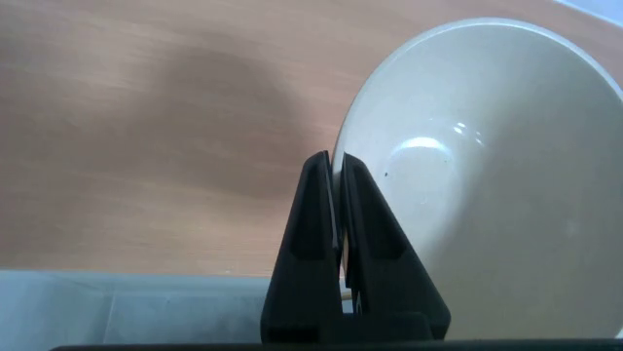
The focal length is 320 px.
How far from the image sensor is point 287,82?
0.287 meters

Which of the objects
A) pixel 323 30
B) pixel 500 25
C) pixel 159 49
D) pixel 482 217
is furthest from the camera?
pixel 323 30

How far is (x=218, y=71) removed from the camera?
0.860 ft

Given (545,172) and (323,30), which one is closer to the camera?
(545,172)

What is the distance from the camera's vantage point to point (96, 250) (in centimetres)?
17.6

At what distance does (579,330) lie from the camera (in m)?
0.133

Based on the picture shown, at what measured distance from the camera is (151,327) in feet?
2.670

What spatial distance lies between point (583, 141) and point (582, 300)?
0.242 ft

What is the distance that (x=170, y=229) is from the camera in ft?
0.640

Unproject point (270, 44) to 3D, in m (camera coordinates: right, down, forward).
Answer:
(-0.038, -0.128, 0.300)

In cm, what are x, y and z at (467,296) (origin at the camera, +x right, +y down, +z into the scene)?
(7.9, 5.8, 15.9)

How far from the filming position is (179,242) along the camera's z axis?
0.194 m

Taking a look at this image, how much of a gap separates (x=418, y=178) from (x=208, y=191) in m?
0.134

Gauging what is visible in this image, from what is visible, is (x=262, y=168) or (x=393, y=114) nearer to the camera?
(x=393, y=114)

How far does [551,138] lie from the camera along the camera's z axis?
161 millimetres

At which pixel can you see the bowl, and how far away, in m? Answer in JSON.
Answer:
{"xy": [488, 175], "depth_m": 0.177}

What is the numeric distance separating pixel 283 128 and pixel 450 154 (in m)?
0.135
